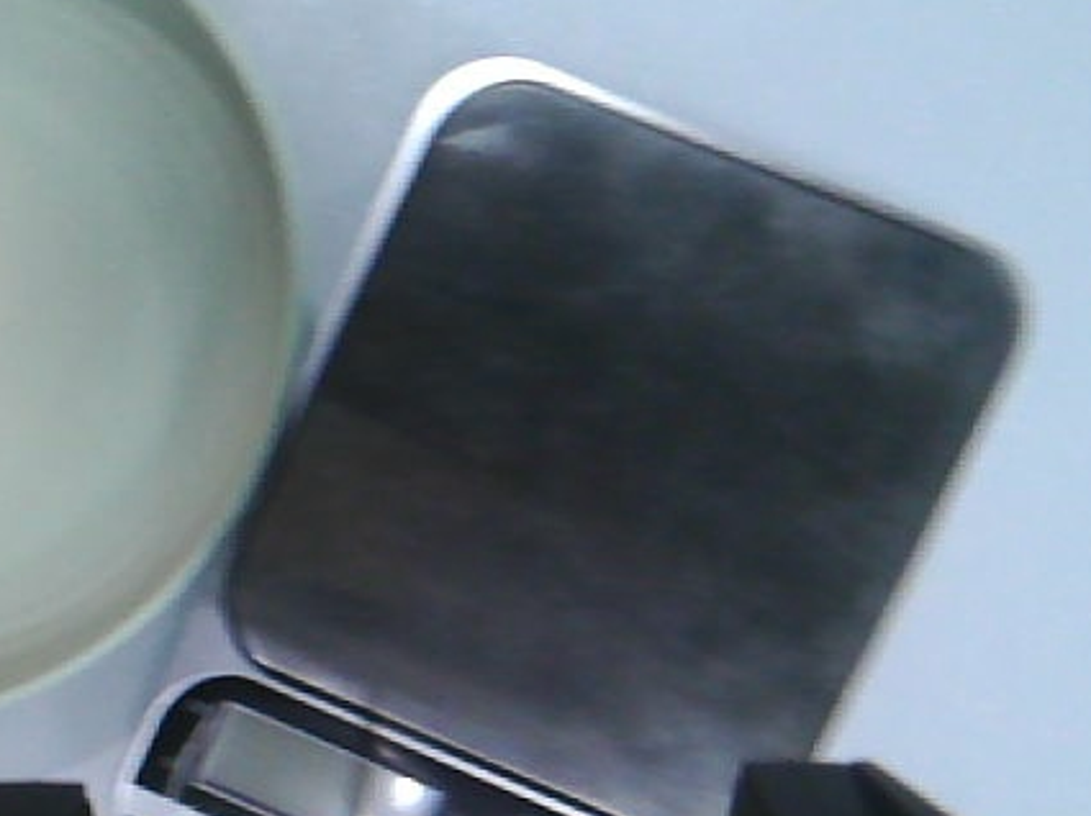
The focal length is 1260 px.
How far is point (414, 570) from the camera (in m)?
0.279
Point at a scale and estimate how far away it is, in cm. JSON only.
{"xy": [643, 399], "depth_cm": 27.7}
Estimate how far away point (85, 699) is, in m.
0.321
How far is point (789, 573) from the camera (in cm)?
27.5
